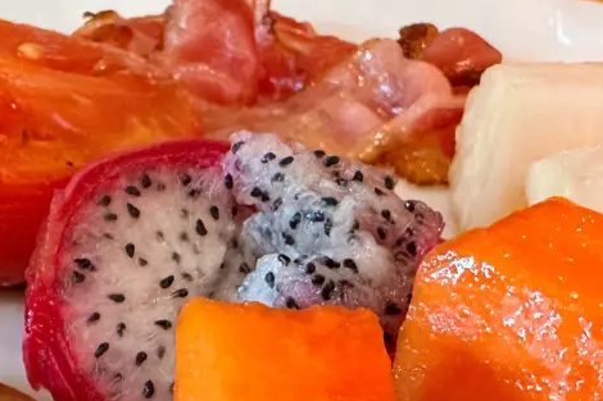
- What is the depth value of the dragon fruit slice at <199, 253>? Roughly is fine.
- Approximately 29 cm.
